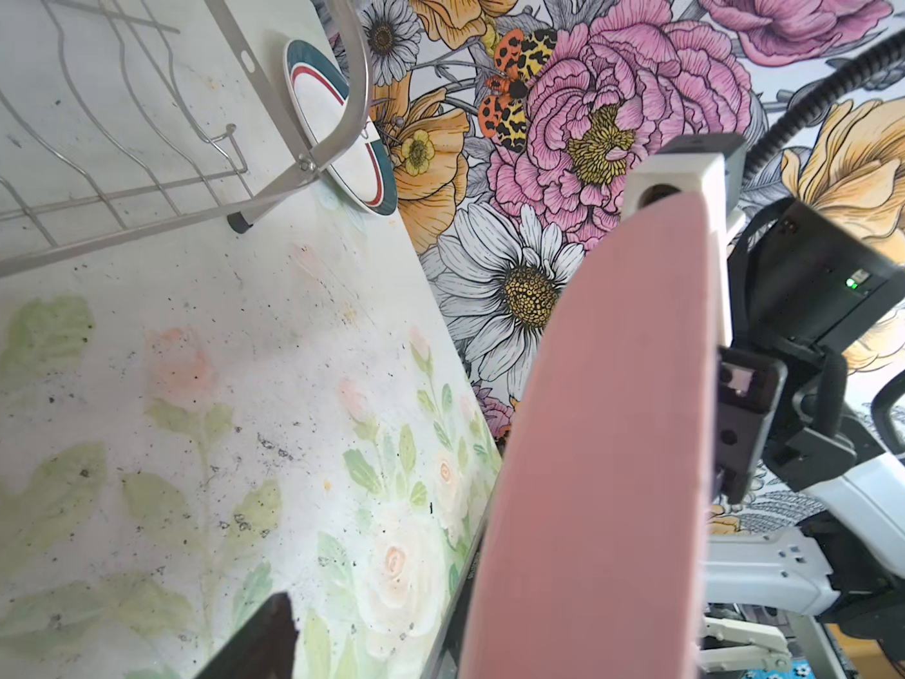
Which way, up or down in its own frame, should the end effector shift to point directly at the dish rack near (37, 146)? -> Go up.
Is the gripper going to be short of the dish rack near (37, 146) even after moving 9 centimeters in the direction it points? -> yes
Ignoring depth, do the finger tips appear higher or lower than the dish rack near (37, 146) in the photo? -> The finger tips are lower in the photo.
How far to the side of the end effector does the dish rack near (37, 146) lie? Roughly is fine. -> 21 centimeters to the left or so.
